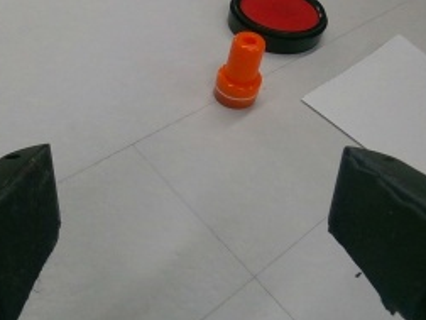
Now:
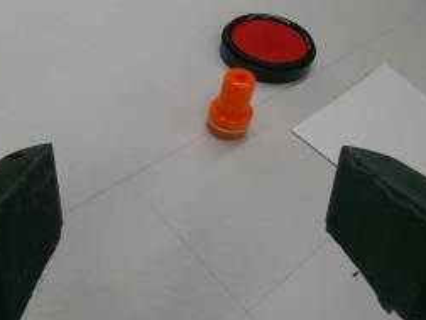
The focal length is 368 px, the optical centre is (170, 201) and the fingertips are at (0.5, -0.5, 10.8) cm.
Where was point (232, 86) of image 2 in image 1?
[241, 49]
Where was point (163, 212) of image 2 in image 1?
[168, 178]
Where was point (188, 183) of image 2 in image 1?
[195, 150]
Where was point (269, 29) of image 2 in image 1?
out of view
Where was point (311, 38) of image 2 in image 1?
[322, 6]
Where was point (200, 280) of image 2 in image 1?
[206, 244]
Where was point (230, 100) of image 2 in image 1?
[238, 65]
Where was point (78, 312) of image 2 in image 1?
[82, 274]
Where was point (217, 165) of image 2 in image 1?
[224, 132]
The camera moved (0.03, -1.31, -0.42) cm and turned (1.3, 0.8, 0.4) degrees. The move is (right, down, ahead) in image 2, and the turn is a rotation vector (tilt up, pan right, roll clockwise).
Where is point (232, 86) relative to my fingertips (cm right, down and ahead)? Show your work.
Match in image 1: (241, 49)
Lens distortion: small
With the camera's turn undone = (241, 49) rotated by (-1.3, -0.8, -0.4) degrees = (234, 59)
Shift in y = 59 - 86 = -27 px
Pixels from centre = 59 - 201 = -142 px
Depth = (focal length * move down - pixels from centre * move ahead) / shift = (368 * (-1.31) - (-142) * (-0.42)) / (-27) = (-482.08 - 59.64) / (-27) = -541.72 / (-27) = 20.1 cm
Right of the camera = (x - centre x) * depth / focal length = (232 - 170) * 20.1 / 368 = 3.4 cm
Down from the camera = (y - centre y) * depth / focal length = (86 - 201) * 20.1 / 368 = -6.3 cm
Offset = (right, down, depth) - fingertips = (3.4, -6.3, 20.1) - (0.5, -0.5, 10.8) = (2.9, -5.8, 9.3) cm
Between the fingers? no
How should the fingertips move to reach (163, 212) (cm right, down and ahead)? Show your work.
Match in image 1: (168, 178)
Lens distortion: small
With the camera's turn undone = (168, 178) rotated by (-1.3, -0.8, -0.4) degrees = (163, 186)
Shift in y = 186 - 212 = -26 px
Pixels from centre = 186 - 201 = -15 px
Depth = (focal length * move down - pixels from centre * move ahead) / shift = (368 * (-1.31) - (-15) * (-0.42)) / (-26) = (-482.08 - 6.3) / (-26) = -488.38 / (-26) = 18.8 cm
Right of the camera = (x - centre x) * depth / focal length = (163 - 170) * 18.8 / 368 = -0.4 cm
Down from the camera = (y - centre y) * depth / focal length = (212 - 201) * 18.8 / 368 = 0.6 cm
Offset = (right, down, depth) - fingertips = (-0.4, 0.6, 18.8) - (0.5, -0.5, 10.8) = (-0.9, 1.1, 8.0) cm
Between the fingers? no
